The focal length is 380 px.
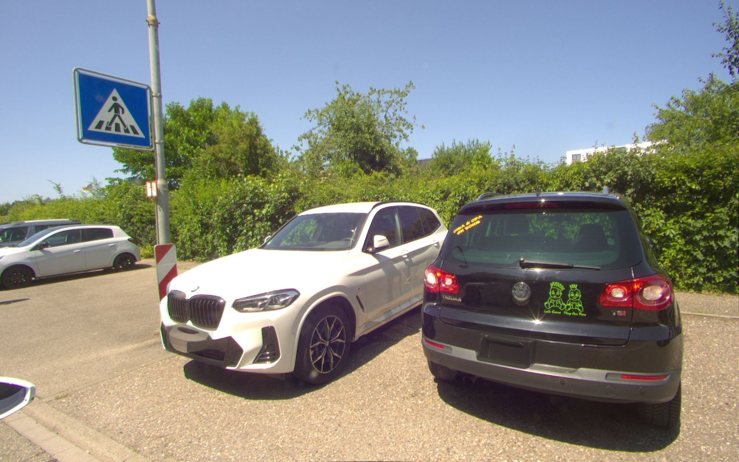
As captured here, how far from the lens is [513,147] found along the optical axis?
304 inches

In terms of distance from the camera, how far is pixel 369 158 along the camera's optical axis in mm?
15795

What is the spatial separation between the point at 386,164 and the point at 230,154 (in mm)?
6761

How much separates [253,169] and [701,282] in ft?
51.9

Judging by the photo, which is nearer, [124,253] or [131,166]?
[124,253]

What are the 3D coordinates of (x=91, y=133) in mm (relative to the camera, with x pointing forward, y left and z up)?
(4390, 3231, 1169)

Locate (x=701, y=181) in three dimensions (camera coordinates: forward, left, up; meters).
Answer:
(6.19, -5.43, 0.88)

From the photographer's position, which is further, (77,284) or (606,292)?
(77,284)

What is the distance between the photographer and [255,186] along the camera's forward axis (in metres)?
11.6

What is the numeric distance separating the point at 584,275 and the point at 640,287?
309mm

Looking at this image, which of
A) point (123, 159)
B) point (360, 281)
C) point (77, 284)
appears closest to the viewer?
point (360, 281)

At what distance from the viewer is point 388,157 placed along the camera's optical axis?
16.5 m

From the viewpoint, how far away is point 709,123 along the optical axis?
7648 mm

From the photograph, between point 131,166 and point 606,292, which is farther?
point 131,166

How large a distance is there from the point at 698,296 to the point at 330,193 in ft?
26.5

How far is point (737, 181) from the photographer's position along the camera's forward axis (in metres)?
5.93

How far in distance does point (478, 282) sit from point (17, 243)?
13.4m

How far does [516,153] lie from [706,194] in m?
3.14

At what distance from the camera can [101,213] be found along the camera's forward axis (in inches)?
669

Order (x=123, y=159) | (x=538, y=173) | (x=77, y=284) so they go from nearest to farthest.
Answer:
(x=538, y=173), (x=77, y=284), (x=123, y=159)

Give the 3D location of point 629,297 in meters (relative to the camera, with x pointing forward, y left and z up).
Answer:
(2.21, -1.52, -0.33)

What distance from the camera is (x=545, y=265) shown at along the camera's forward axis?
2.40m

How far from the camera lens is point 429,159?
28.9 m
